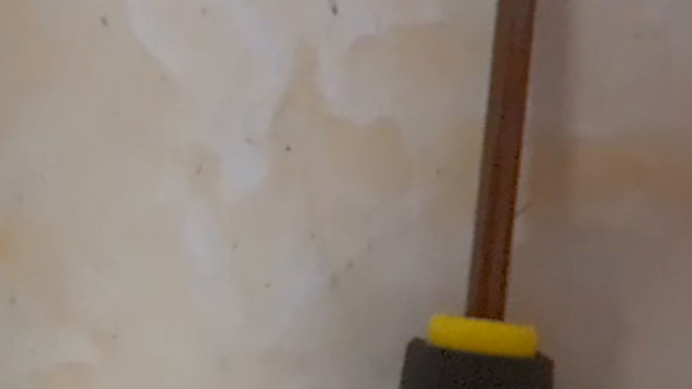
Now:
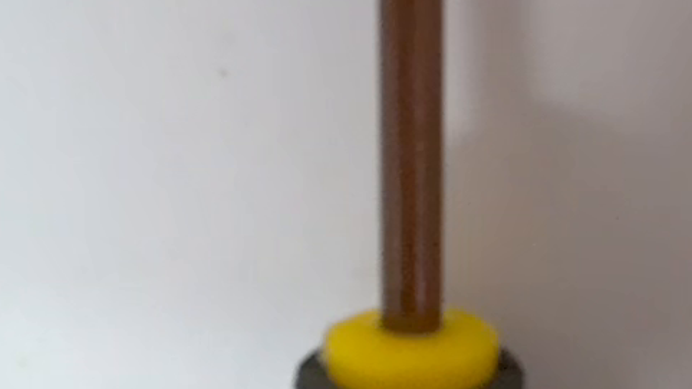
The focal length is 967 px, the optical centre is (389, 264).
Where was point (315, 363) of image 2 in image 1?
moved
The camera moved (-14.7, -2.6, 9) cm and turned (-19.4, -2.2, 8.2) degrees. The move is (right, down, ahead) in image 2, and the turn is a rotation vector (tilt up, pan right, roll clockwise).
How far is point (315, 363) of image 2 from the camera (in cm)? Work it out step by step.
In image 1: it moved, so can't triangulate
Depth by eye ≈ 8.5 cm
